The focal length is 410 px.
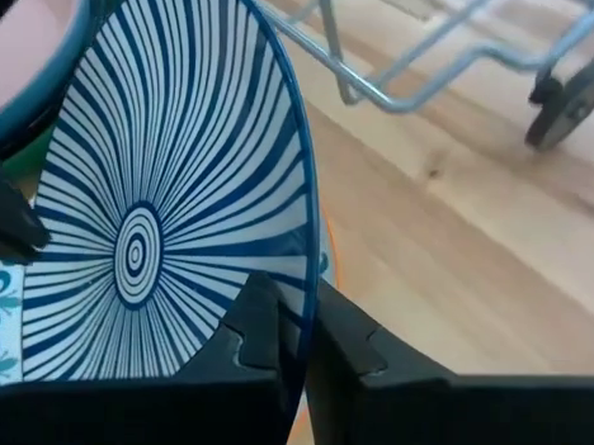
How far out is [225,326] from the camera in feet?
0.24

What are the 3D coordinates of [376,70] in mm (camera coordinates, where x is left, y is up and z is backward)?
(-48, 93, -257)

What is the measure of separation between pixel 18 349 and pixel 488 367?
233 mm

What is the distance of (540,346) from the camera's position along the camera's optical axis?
0.18 m

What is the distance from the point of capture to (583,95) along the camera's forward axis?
0.606 feet

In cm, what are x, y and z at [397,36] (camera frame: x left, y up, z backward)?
(-6.3, 11.8, -26.5)

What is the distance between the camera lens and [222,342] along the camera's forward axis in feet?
0.22

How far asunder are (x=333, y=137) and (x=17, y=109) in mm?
191

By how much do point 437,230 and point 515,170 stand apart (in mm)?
50

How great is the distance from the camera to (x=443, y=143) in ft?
0.75

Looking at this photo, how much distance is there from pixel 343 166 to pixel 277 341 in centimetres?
17.4

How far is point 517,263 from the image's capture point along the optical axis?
196 millimetres

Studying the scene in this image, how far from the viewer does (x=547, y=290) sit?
0.19 metres

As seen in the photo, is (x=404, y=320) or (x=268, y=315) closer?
(x=268, y=315)

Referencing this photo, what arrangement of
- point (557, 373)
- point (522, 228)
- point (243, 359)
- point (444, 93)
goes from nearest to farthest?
point (243, 359) < point (557, 373) < point (522, 228) < point (444, 93)

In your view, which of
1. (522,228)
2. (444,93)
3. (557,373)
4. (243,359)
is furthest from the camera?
(444,93)

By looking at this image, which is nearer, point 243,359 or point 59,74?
point 243,359

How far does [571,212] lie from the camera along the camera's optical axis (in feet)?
0.66

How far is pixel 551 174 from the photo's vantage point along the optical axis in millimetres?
210

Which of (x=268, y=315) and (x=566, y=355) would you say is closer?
(x=268, y=315)

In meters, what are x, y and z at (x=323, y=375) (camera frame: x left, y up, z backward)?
(-0.005, -0.028, -0.075)

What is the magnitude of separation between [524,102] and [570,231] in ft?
0.25

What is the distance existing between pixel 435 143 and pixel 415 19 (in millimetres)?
95
